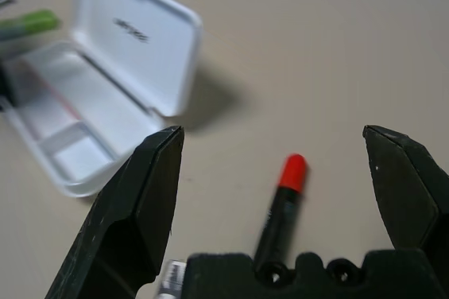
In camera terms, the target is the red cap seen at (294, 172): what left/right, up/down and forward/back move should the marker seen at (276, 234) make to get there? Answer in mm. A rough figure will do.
right 15; up 34; forward 28
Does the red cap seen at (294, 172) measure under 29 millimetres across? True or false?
True
